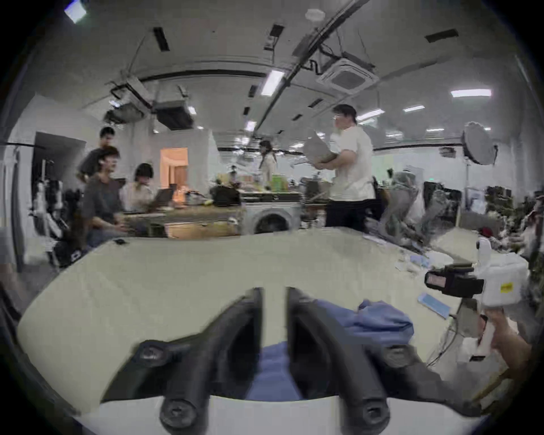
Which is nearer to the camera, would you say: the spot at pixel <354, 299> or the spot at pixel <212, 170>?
the spot at pixel <354, 299>

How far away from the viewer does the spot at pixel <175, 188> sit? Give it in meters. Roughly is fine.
about 1.5 m

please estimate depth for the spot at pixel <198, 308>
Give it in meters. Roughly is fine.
about 0.4 m

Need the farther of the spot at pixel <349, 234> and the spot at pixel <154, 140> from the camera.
the spot at pixel <154, 140>

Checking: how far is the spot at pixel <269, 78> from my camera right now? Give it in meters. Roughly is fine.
about 2.7 m

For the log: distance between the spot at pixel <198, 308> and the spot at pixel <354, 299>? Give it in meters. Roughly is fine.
about 0.5 m

